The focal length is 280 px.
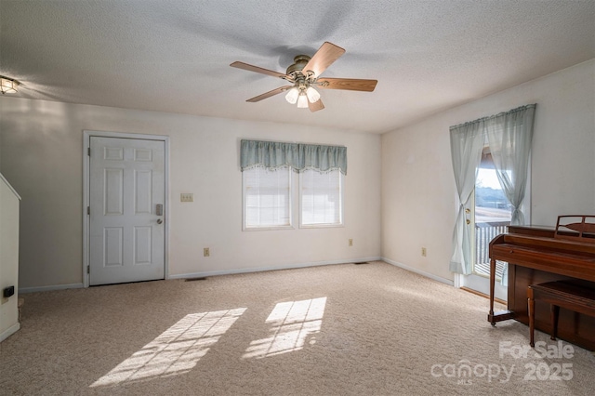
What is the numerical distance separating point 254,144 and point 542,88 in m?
3.62

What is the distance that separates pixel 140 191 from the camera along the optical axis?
4.00m

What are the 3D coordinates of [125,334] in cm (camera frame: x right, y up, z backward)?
(-152, -121, -247)

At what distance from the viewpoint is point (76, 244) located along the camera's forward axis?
3.74 m

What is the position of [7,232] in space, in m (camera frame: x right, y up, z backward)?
(-2.53, -0.30, -2.43)

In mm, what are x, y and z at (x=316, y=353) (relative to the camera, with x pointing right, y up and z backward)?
(148, -1211, -2162)

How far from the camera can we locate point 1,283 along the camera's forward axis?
2.36 m

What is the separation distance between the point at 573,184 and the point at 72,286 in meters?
5.84

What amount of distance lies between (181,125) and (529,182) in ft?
14.7

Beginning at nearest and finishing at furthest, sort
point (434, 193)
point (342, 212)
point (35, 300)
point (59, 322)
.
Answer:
point (59, 322)
point (35, 300)
point (434, 193)
point (342, 212)

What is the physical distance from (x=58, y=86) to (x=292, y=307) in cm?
362

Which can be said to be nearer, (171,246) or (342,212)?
(171,246)

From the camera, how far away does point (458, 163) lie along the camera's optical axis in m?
3.71

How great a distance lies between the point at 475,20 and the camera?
1.96 meters

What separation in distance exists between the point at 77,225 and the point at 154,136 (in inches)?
62.0

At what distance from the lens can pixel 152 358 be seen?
2.11 metres

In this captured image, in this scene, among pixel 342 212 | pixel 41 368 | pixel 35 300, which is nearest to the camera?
pixel 41 368

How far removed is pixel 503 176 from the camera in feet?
10.1

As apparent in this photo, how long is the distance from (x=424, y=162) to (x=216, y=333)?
3.75 m

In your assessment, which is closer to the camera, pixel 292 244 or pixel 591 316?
pixel 591 316

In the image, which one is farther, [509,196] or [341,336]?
[509,196]

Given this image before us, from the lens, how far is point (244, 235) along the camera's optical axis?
4488mm

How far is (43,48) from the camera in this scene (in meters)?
2.35
